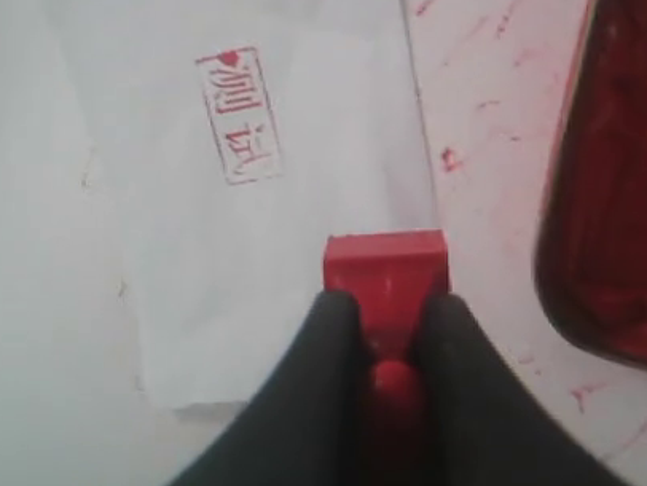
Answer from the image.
Q: Compute the depth of the white paper at pixel [247, 155] in camera coordinates.
A: around 23.4 cm
Q: Please estimate the real-world length of the red stamp at pixel [236, 99], taking its longest visible dimension.
A: around 3.9 cm
Q: Depth to the red stamp at pixel [236, 99], please.
A: around 23.1 cm
